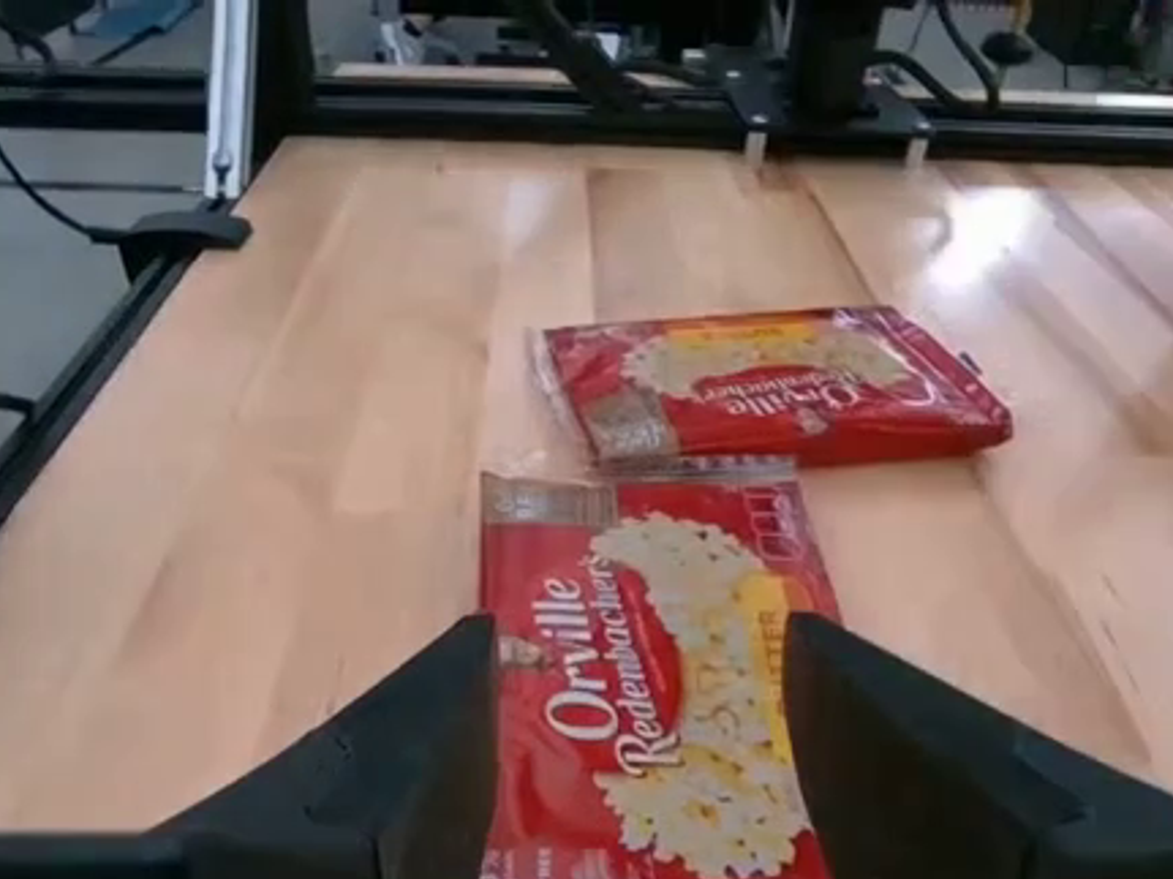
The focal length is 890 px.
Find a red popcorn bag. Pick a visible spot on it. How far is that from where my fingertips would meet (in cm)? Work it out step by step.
Where the fingertips would meet: pixel (654, 646), depth ≈ 10.9 cm
Red popcorn bag: pixel (820, 385), depth ≈ 33.4 cm
Forward = object depth - fingertip depth = 33.4 - 10.9 = 22.5 cm
Right of the fingertips ≈ 8.5 cm
Down from the fingertips ≈ -6.0 cm
Total distance = √(forward² + right² + down²) = √(22.5² + 8.5² + (-6.0)²) = 24.8 cm
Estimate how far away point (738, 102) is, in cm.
57.1
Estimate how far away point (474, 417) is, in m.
0.334
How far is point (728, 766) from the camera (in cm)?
20.9
